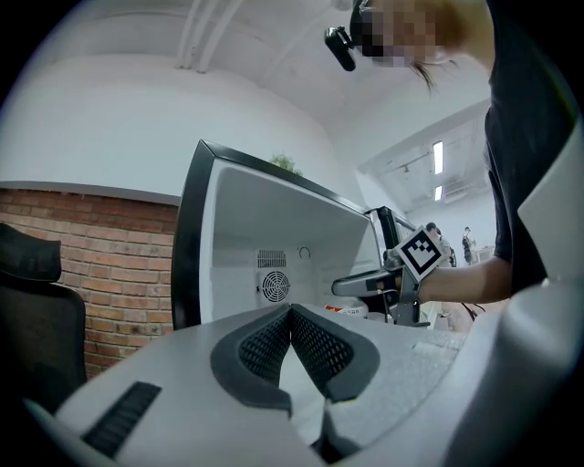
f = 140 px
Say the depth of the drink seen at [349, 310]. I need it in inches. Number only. 8.4
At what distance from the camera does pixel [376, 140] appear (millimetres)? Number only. 1177
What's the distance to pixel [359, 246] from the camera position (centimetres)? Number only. 35.7
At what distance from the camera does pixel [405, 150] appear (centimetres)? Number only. 107.6
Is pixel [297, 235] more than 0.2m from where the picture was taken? Yes
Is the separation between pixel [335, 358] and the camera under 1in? No
